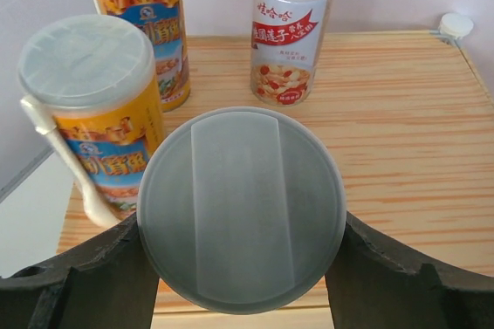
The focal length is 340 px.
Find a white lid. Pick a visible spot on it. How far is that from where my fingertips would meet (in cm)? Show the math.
Where the fingertips would meet: pixel (242, 206), depth: about 14.9 cm
White lid: pixel (84, 61), depth: about 16.6 cm
Forward = object depth - fingertip depth = 16.6 - 14.9 = 1.7 cm
Right of the fingertips: about -7.8 cm
Down from the fingertips: about -6.9 cm
Straight-line distance = sqrt(forward^2 + right^2 + down^2) = sqrt(1.7^2 + (-7.8)^2 + (-6.9)^2) = 10.6 cm
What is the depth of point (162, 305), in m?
0.240
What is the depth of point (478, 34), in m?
0.403
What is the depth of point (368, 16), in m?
0.453
